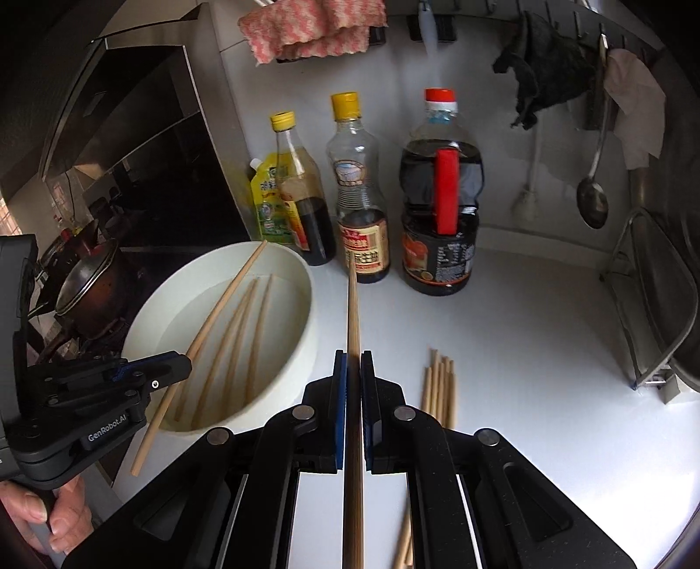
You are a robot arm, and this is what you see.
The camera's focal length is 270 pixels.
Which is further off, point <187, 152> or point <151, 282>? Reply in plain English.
For point <187, 152> versus point <151, 282>, the deeper object is point <151, 282>.
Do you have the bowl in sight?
yes
